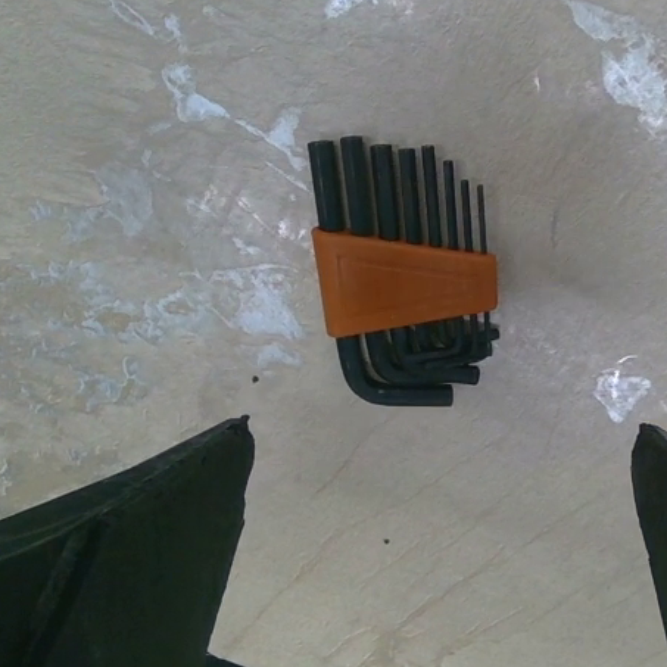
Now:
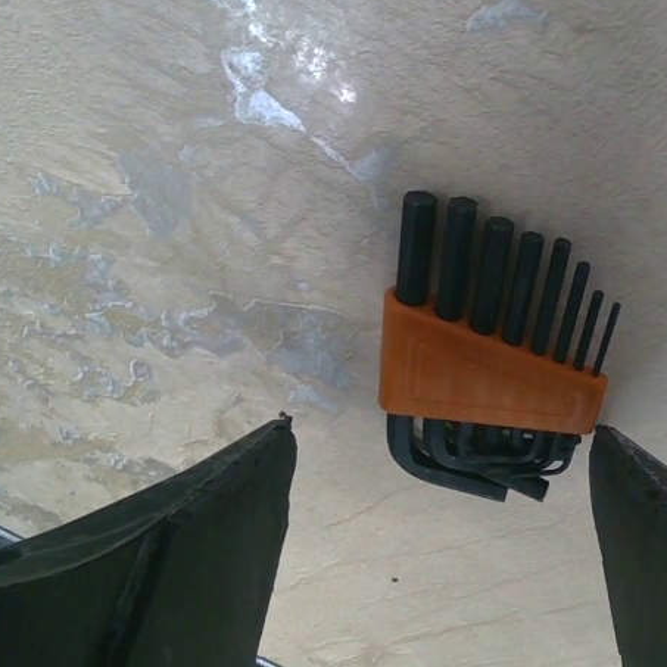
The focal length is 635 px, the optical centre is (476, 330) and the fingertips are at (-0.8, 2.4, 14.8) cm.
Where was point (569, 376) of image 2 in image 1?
[463, 258]
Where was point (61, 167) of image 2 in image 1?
[53, 192]
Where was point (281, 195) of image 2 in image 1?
[221, 173]
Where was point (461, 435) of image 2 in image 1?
[398, 344]
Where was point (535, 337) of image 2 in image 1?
[430, 234]
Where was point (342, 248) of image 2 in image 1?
[274, 206]
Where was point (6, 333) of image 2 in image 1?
[18, 359]
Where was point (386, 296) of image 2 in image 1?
[313, 232]
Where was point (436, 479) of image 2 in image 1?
[390, 398]
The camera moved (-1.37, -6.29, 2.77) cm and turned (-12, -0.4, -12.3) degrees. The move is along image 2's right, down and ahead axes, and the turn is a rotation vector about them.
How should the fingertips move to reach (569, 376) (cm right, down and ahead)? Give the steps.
Same point in image 1: (463, 258)
Lens distortion: small
With the camera's turn undone = (463, 258) rotated by (12, 0.4, 12.3) degrees = (498, 118)
Shift in y = 118 - 376 = -258 px
Pixels from centre = 118 - 330 = -212 px
Depth = (focal length * move down - pixels from centre * move ahead) / shift = (635 * (-6.29) - (-212) * 2.77) / (-258) = (-3994.15 - (-587.24)) / (-258) = -3406.91 / (-258) = 13.2 cm
Right of the camera = (x - centre x) * depth / focal length = (569 - 476) * 13.2 / 635 = 1.9 cm
Down from the camera = (y - centre y) * depth / focal length = (376 - 330) * 13.2 / 635 = 1.0 cm
Offset = (right, down, depth) - fingertips = (1.9, 1.0, 13.2) - (-0.8, 2.4, 14.8) = (2.7, -1.4, -1.6) cm
Between the fingers? no
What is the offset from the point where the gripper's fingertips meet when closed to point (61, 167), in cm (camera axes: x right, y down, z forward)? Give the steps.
Same point in image 1: (53, 192)
Lens distortion: small
With the camera's turn undone = (53, 192) rotated by (12, 0.4, 12.3) degrees = (80, -52)
Shift in y = -52 - 167 = -219 px
Pixels from centre = -52 - 330 = -382 px
Depth = (focal length * move down - pixels from centre * move ahead) / shift = (635 * (-6.29) - (-382) * 2.77) / (-219) = (-3994.15 - (-1058.14)) / (-219) = -2936.01 / (-219) = 13.4 cm
Right of the camera ≈ -8.9 cm
Down from the camera ≈ -3.5 cm
Offset = (right, down, depth) - fingertips = (-8.9, -3.5, 13.4) - (-0.8, 2.4, 14.8) = (-8.1, -5.9, -1.4) cm
Between the fingers? no
